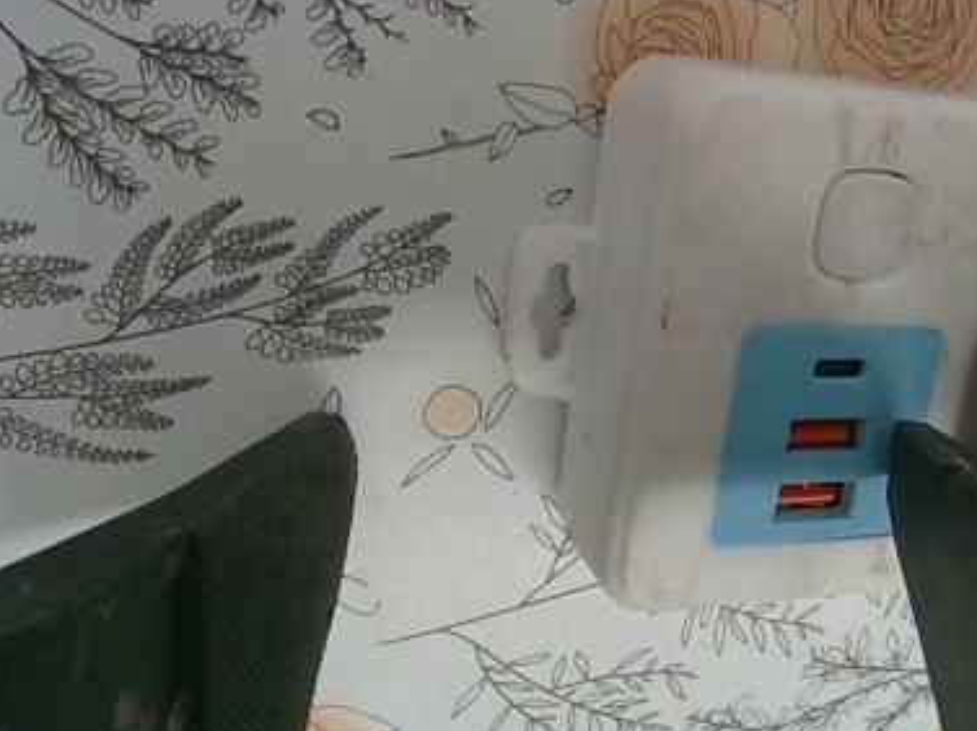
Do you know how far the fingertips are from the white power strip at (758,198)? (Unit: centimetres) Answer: approximately 4.2 centimetres
